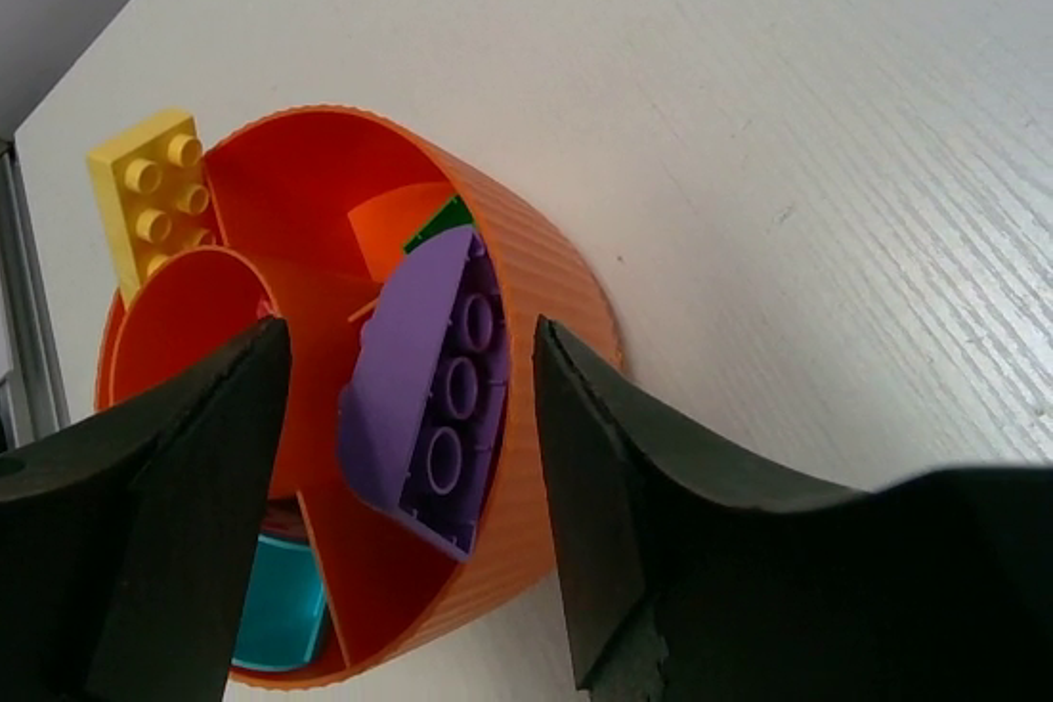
**Question:** The yellow brick near (150, 190): which way does the purple brick near (423, 404) have to move to get there, right or left?
**Answer:** Left

**Question:** Is the purple brick near (423, 404) too wide relative to a 1.8 cm gripper opening?
**Answer:** Yes

**Question:** In the image, should the yellow brick near (150, 190) move up or down to reach the purple brick near (423, 404)?
**Answer:** Down

